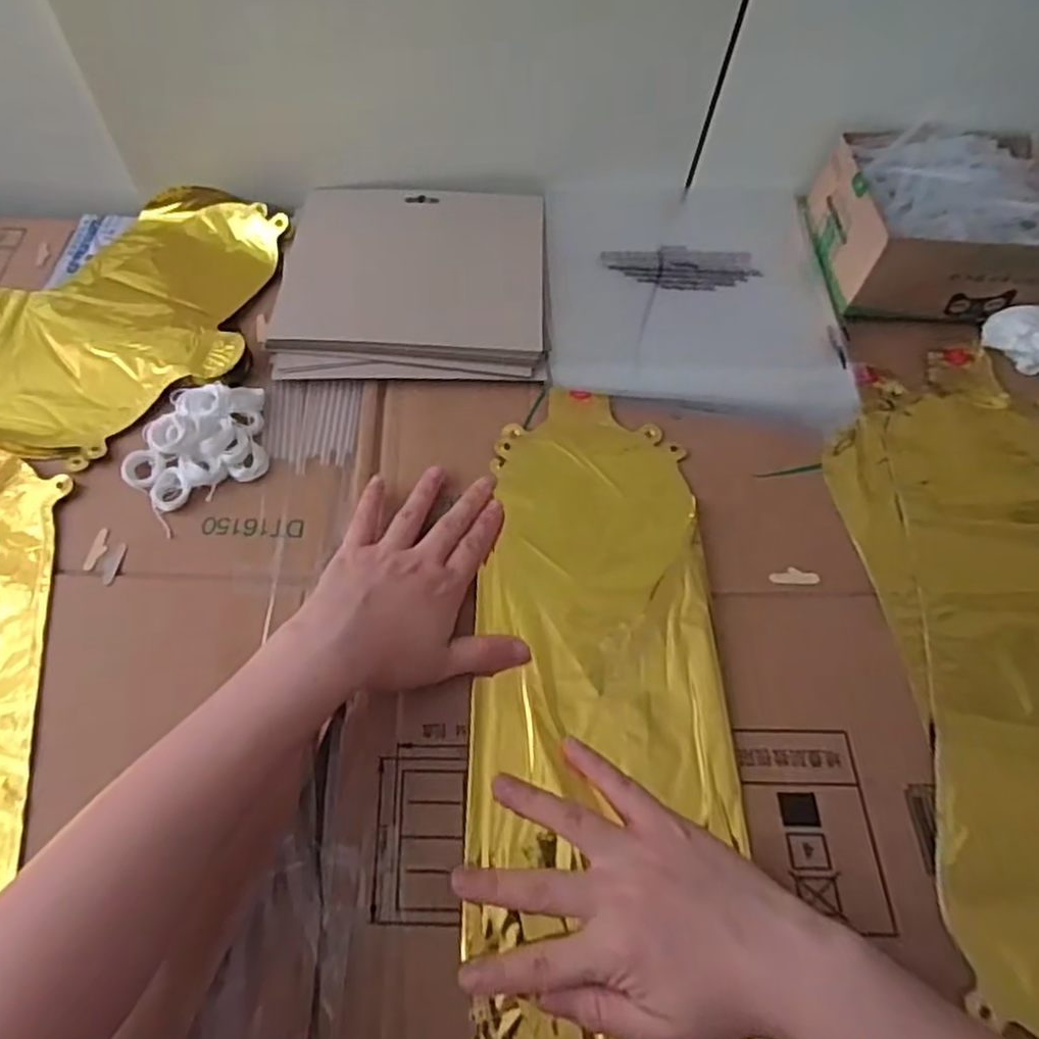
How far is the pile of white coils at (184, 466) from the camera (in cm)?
46.8
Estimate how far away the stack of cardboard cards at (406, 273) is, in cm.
54.3
